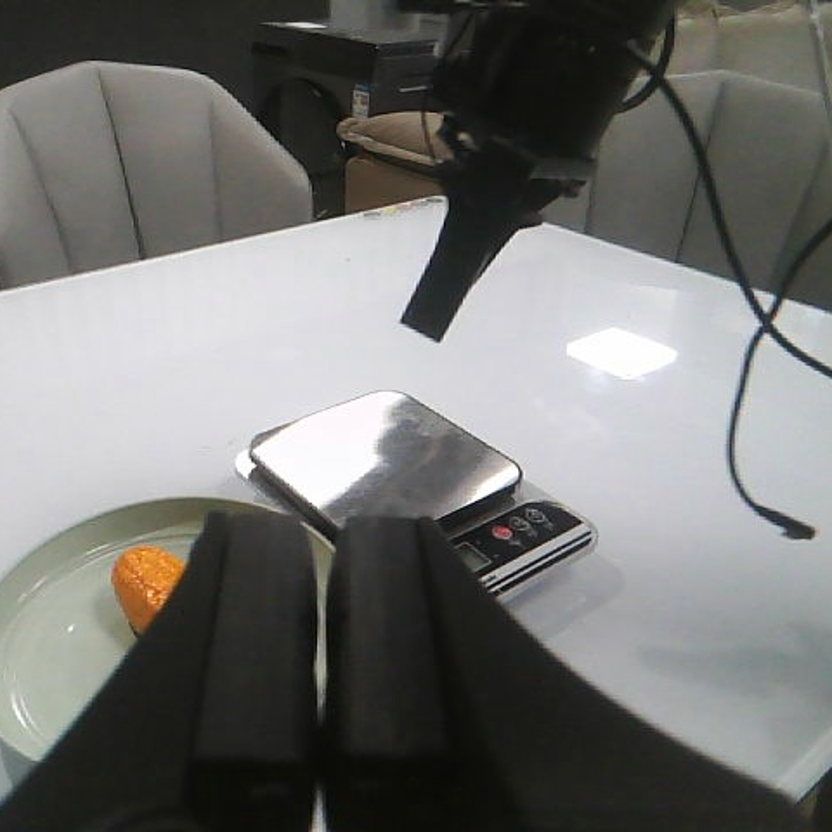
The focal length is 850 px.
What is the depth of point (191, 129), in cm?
125.6
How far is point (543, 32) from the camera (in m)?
0.32
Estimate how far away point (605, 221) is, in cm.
121.4
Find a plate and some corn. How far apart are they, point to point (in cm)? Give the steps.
Plate: pixel (30, 642), depth ~ 43.9 cm
Corn: pixel (149, 585), depth ~ 43.1 cm
Gap across the image ~ 7.0 cm
Depth gap = 43.9 - 43.1 = 0.8 cm
Total distance = sqrt(gap across the image**2 + depth gap**2) = sqrt(7.0**2 + 0.8**2) = 7.0 cm
